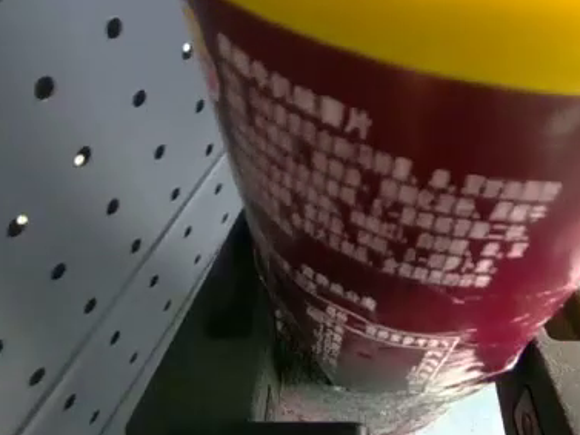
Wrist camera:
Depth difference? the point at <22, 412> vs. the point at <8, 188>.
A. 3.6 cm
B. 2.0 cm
A
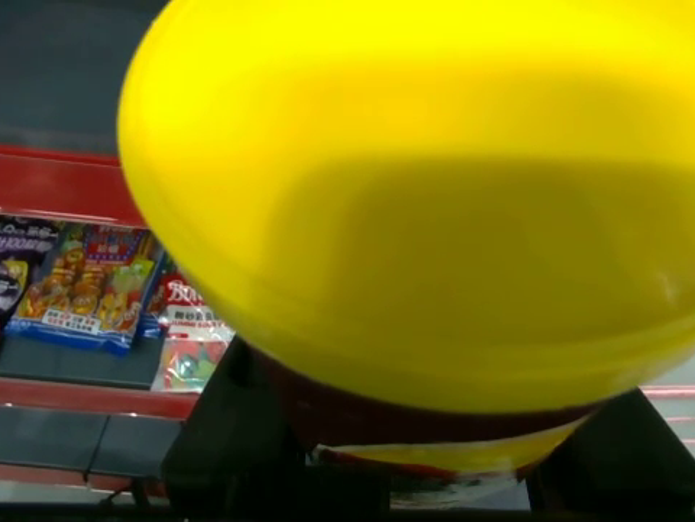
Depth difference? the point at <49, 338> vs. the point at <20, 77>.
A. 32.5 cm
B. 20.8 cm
A
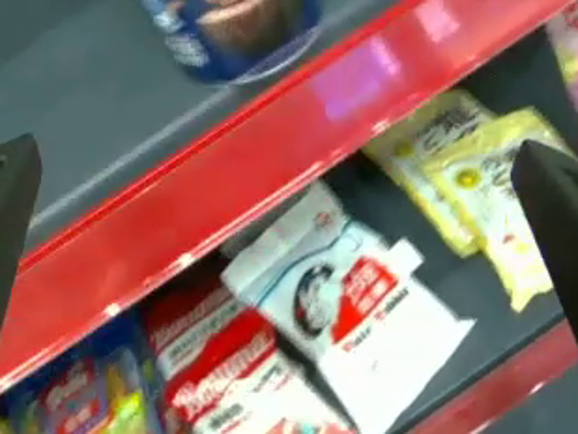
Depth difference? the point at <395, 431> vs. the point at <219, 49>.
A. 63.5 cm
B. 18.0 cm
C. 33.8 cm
C
